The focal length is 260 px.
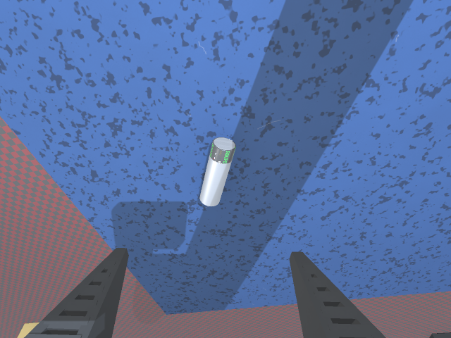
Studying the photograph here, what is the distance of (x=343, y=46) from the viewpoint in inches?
7.51

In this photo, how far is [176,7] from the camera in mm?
169

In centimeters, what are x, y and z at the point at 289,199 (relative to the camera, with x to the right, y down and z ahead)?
(6.8, 3.3, 28.6)

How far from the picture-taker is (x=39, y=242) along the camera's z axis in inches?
51.19

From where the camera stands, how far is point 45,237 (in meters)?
1.275

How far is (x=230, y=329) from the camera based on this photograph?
6.697 feet

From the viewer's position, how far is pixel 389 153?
0.827ft

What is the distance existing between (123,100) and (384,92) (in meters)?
0.209

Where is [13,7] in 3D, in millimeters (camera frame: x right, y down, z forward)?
(-144, -109, 162)

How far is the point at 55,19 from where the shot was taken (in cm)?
16.8

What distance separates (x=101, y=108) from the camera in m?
0.210

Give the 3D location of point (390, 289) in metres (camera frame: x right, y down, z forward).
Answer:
(0.248, 0.183, 0.414)

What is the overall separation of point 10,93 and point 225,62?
7.05 inches

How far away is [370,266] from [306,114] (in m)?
0.265

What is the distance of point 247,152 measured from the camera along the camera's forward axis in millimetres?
245

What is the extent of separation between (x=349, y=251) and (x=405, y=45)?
0.252 metres
